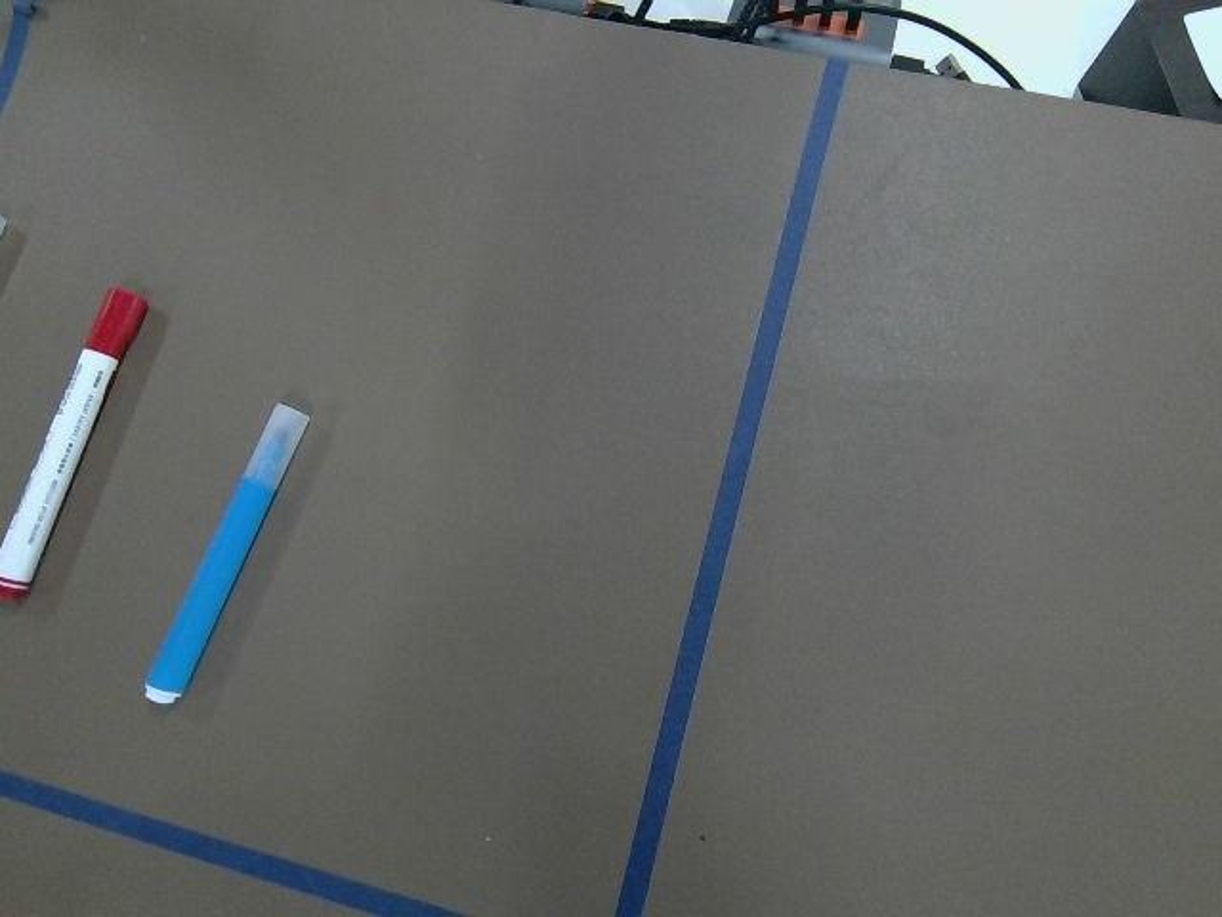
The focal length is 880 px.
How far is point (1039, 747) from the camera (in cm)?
34.3
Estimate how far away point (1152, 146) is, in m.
0.388
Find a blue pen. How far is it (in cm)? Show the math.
Pixel: (201, 610)
Edge pixels: (158, 701), (294, 409)
Apparent span = √((294 - 158)² + (701 - 409)²) = 322 px
True span ≈ 13.3 cm
Distance = focal length × true span / apparent span = 880 × 13.3 / 322 = 36.3 cm
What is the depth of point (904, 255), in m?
0.387
